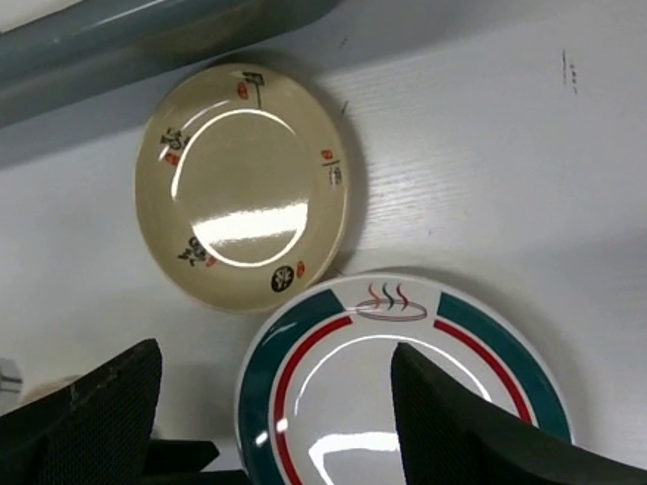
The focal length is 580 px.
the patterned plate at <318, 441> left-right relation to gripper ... Right.
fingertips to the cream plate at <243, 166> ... 0.23 meters.
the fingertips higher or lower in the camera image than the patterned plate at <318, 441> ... Higher.
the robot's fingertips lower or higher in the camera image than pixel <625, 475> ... Higher.
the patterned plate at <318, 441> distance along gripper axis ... 0.08 meters.
